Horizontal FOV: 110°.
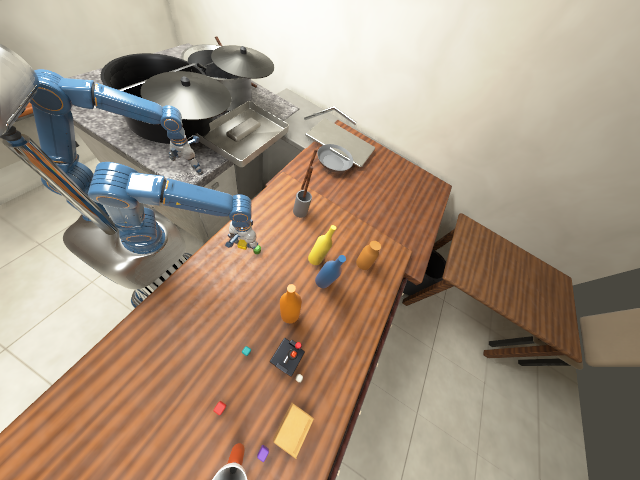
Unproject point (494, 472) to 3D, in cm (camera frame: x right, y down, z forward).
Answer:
(136.8, 182.3, 175.7)

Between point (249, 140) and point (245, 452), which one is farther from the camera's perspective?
point (249, 140)

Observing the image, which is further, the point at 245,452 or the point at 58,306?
the point at 58,306

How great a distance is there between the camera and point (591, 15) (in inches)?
42.32

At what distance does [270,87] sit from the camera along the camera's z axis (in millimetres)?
2189

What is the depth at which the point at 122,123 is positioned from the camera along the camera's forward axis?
4.698 ft

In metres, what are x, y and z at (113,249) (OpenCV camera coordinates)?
(-0.869, 0.040, 0.944)

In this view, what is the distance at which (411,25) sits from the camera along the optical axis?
1.403m

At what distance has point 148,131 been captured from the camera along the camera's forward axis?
4.389 feet

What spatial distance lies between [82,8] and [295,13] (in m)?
1.591

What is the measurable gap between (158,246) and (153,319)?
0.315 metres

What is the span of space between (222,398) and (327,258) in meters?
0.777

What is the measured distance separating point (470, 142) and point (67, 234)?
2.423 metres

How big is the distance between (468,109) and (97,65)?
3009 millimetres

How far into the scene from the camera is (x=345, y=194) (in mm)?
1595

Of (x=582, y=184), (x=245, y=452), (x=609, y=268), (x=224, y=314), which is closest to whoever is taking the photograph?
(x=245, y=452)

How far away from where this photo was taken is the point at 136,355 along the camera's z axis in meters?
0.875

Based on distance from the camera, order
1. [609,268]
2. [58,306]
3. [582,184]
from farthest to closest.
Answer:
1. [609,268]
2. [58,306]
3. [582,184]

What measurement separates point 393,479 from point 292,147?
259.0 cm

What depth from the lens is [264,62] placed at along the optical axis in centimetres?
151.8

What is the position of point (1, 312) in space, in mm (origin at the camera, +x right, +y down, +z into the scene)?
(-2197, 500, 1546)

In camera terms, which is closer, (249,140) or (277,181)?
(277,181)

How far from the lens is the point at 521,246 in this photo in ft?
6.756
